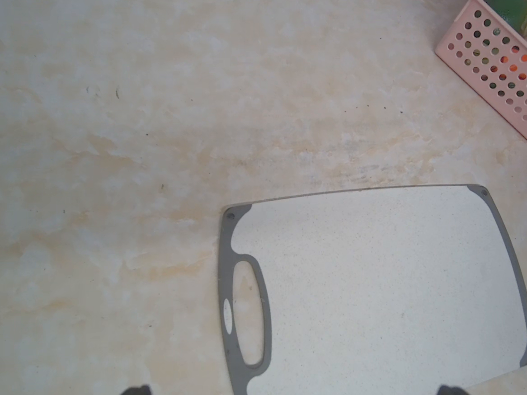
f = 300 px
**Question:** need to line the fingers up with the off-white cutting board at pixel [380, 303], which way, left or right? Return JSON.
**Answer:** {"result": "right"}

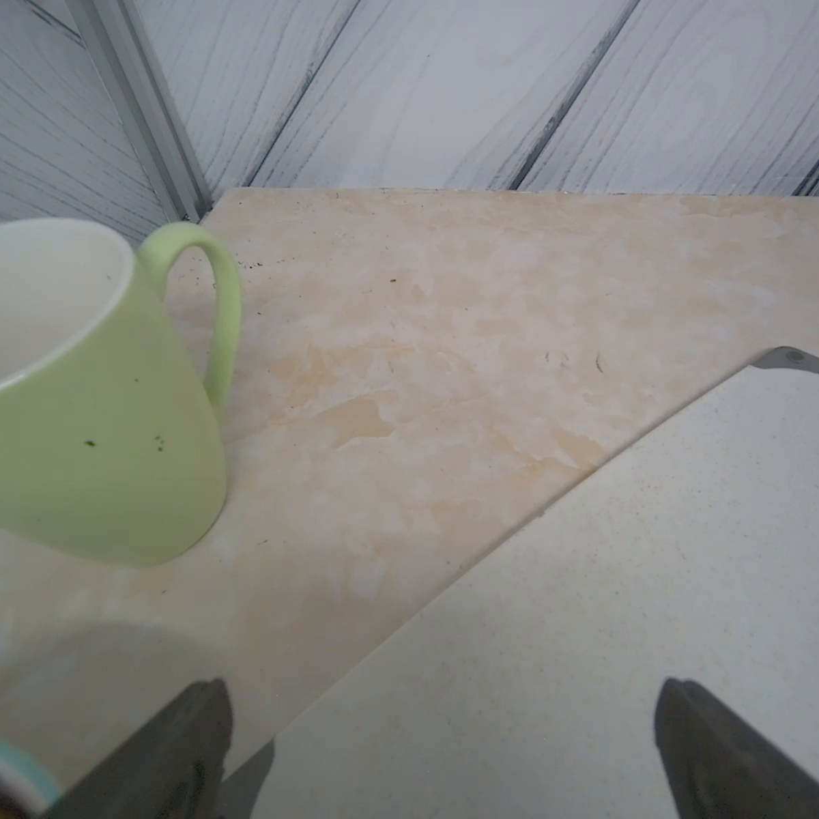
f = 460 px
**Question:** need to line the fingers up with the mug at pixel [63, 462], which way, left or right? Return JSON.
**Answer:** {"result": "left"}

